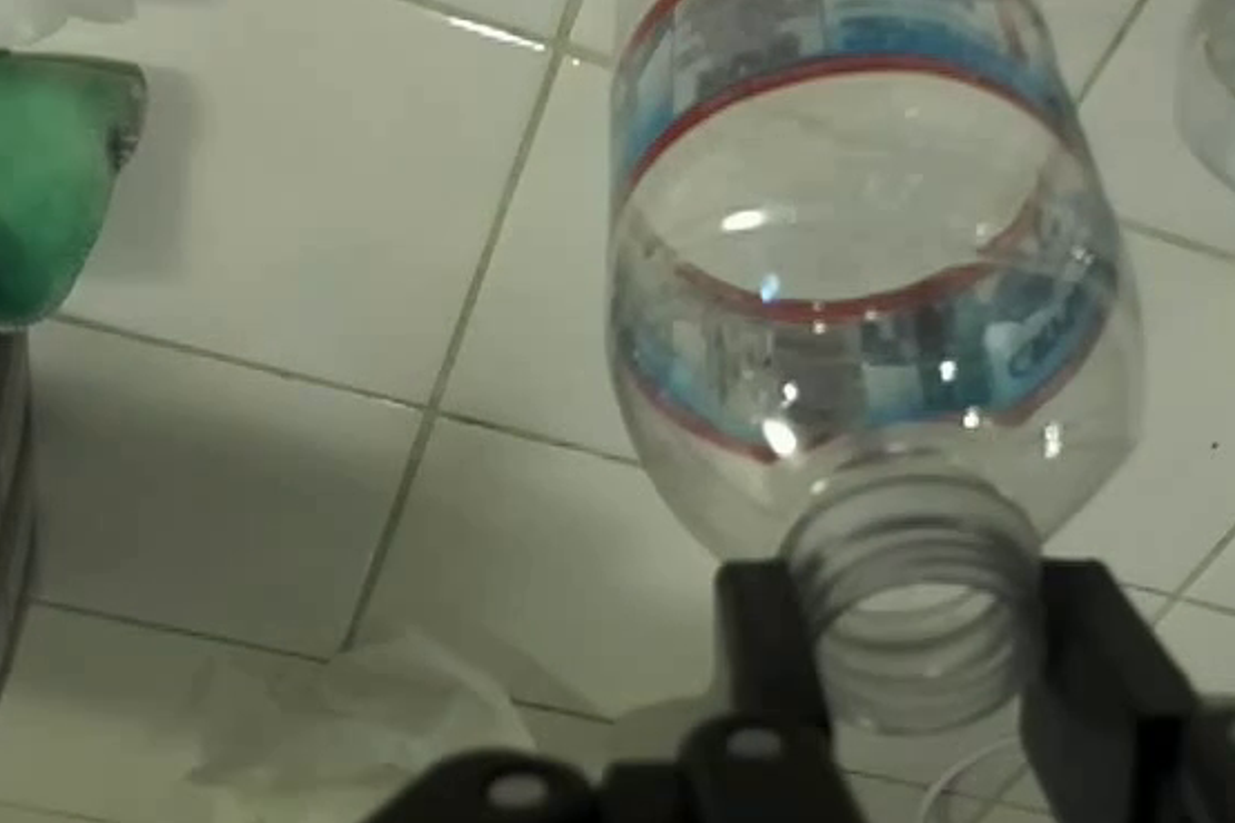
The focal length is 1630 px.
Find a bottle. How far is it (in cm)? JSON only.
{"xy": [872, 288], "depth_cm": 17.8}
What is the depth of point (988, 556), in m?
0.160
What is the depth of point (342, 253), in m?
0.390
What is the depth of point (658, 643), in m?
0.500
